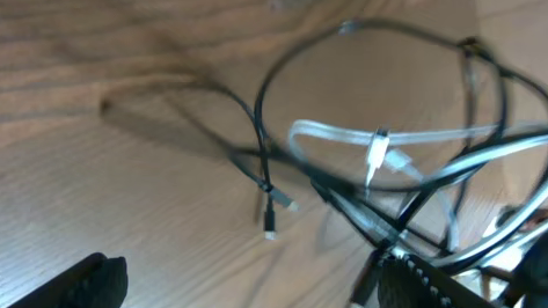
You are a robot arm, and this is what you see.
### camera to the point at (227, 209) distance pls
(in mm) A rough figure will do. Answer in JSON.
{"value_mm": 331}

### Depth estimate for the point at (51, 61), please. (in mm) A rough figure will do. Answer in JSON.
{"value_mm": 235}

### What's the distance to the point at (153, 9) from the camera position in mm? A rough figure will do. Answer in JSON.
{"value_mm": 283}

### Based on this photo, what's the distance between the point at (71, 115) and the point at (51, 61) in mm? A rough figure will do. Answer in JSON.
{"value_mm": 36}

